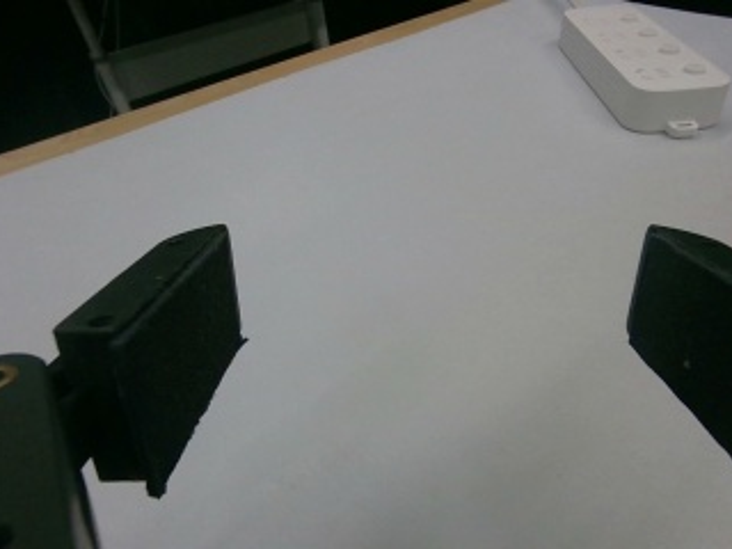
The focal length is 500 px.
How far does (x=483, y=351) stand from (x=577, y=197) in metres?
0.136

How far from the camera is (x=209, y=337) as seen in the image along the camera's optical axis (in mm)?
93

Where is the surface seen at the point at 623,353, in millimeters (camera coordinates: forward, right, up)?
(209, 113, -35)

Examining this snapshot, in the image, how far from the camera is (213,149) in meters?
0.408

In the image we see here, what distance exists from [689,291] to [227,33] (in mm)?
1929

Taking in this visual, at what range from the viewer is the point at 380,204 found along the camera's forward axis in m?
0.319

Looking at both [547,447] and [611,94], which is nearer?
[547,447]

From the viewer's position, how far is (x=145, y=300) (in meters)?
0.076

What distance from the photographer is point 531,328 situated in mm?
227

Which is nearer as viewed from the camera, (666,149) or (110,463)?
(110,463)

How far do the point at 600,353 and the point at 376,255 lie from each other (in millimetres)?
128

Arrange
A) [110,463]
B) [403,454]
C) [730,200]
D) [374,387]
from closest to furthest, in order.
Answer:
[110,463] < [403,454] < [374,387] < [730,200]

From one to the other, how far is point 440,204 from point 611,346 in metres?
0.139

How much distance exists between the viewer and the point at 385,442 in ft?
0.639

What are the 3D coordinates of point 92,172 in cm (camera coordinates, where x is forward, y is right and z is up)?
(40.5, -21.4, 8.0)

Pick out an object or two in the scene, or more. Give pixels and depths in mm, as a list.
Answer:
- power strip (641,53): 374 mm

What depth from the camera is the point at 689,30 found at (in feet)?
1.590

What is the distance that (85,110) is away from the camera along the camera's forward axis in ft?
4.683
